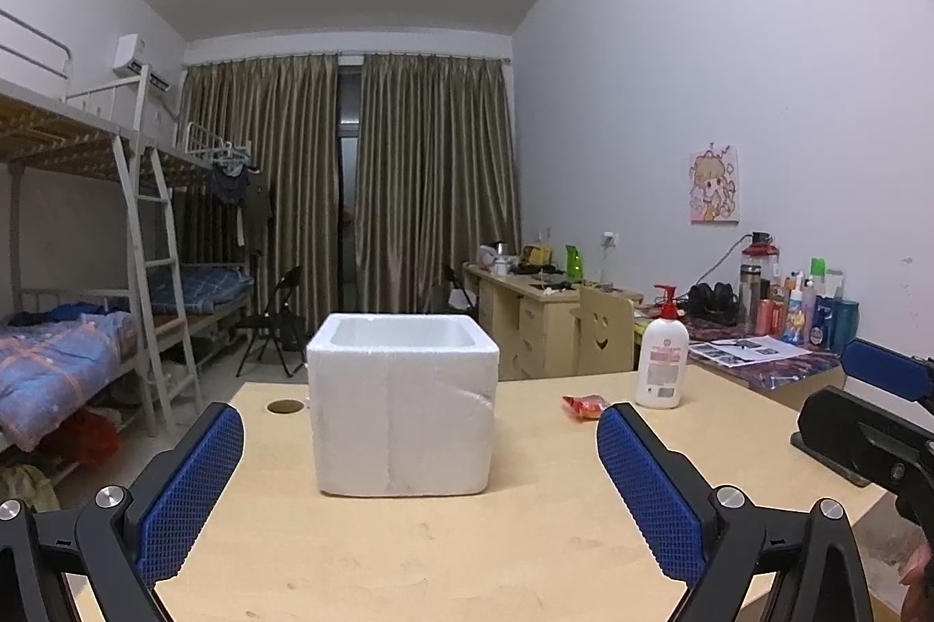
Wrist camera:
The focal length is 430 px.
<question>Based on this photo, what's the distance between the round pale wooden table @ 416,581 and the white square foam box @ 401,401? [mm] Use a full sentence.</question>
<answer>The actual distance between the round pale wooden table @ 416,581 and the white square foam box @ 401,401 is close to 163 mm.</answer>
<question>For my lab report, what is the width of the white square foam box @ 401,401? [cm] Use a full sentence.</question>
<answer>The real width of the white square foam box @ 401,401 is roughly 17.5 cm.</answer>
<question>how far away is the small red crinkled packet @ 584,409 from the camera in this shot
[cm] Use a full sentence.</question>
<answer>The z-distance from the camera to the small red crinkled packet @ 584,409 is 55.8 cm.</answer>
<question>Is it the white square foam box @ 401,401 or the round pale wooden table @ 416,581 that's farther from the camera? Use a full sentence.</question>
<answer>Looking at the white square foam box @ 401,401 and the round pale wooden table @ 416,581, the one further back is the white square foam box.</answer>
